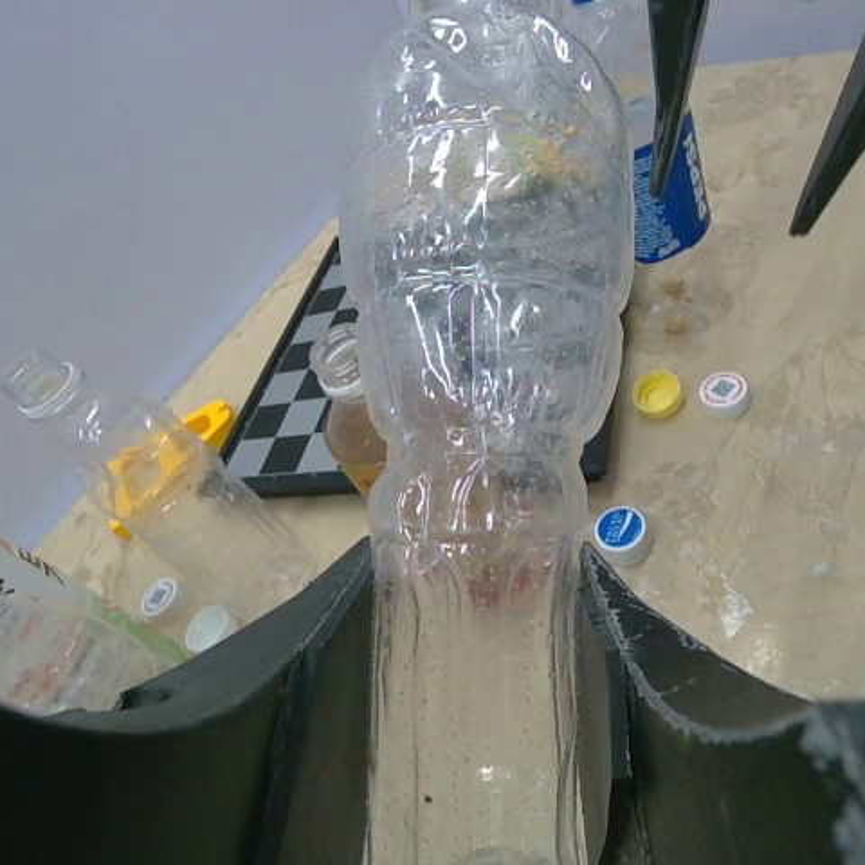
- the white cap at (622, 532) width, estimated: 3.1 centimetres
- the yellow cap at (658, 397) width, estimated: 3.1 centimetres
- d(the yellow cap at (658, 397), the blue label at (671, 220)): 10.8 centimetres
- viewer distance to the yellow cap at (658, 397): 44.7 centimetres
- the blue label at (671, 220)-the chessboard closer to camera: the blue label
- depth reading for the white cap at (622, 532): 38.4 centimetres
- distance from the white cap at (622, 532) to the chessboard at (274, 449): 28.2 centimetres
